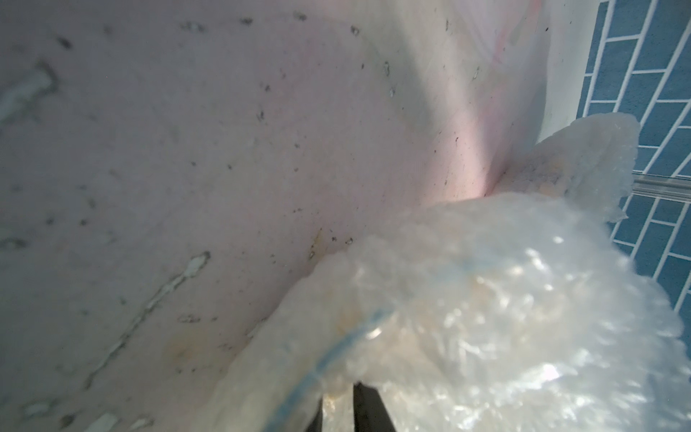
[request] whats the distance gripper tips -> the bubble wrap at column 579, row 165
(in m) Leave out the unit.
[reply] 0.229
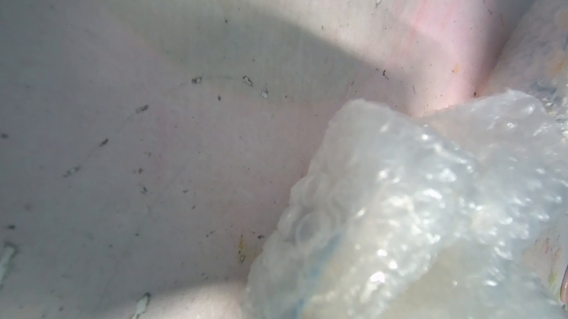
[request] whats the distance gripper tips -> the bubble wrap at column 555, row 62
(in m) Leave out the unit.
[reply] 0.208
